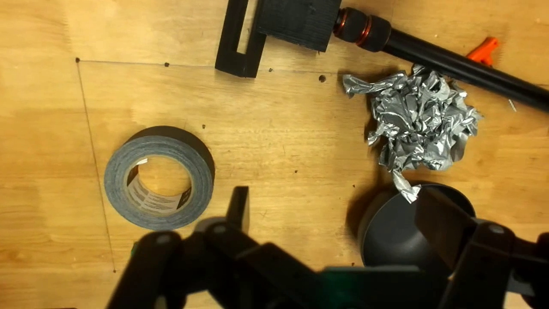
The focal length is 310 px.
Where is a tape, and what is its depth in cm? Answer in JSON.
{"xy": [157, 211], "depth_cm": 40.1}
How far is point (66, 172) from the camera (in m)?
0.41
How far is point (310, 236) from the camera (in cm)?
49.4
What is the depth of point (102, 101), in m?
0.39
